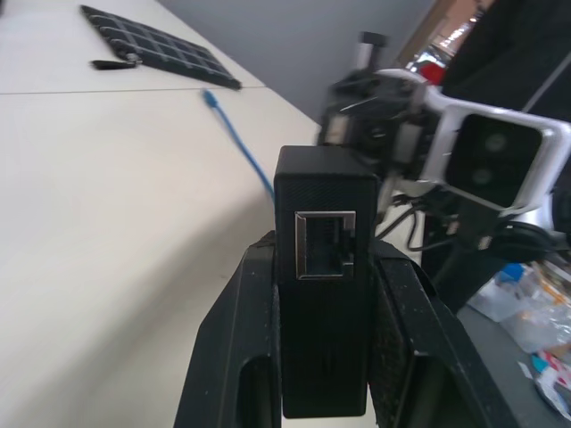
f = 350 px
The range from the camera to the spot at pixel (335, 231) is 7 cm.
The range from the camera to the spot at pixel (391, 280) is 7 cm.
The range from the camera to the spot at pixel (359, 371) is 8 cm.
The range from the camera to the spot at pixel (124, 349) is 18 cm.
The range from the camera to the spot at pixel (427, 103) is 17 cm.
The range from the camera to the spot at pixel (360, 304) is 7 cm.
